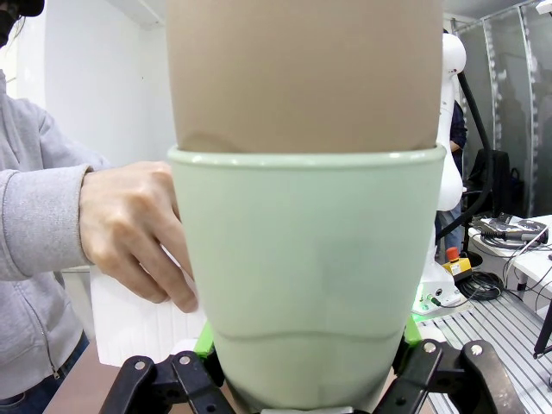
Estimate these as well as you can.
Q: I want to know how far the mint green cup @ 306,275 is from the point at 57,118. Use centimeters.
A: 212.5
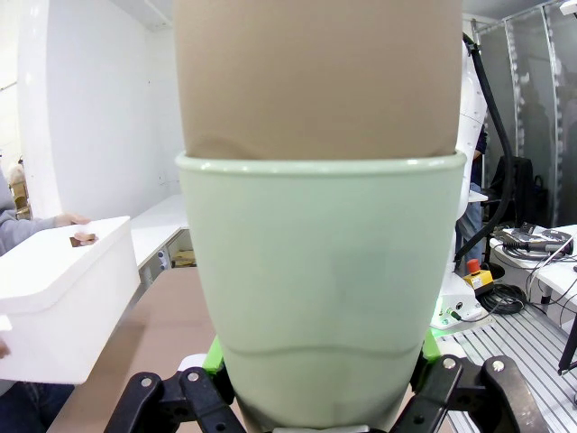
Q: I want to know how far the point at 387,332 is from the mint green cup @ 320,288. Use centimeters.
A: 2.2
